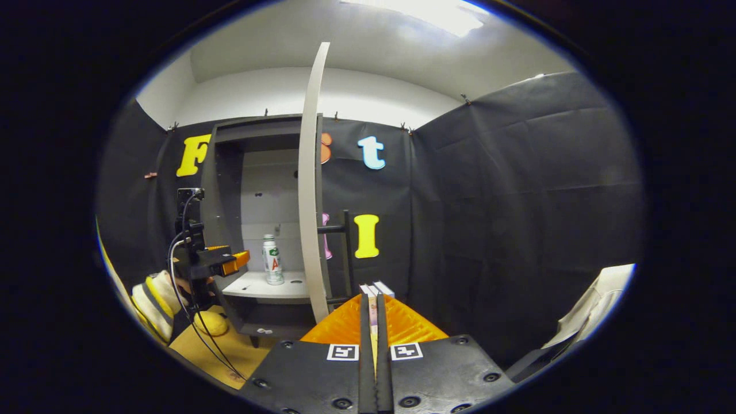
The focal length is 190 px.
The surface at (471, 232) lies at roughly 80.9 centimeters from the camera.
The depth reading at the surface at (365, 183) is 112.6 centimeters.
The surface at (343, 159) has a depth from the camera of 108.3 centimeters.
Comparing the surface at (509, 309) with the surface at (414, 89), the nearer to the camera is the surface at (509, 309).
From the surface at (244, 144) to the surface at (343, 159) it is 62.3 centimeters.
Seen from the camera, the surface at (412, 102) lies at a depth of 155.3 centimeters.
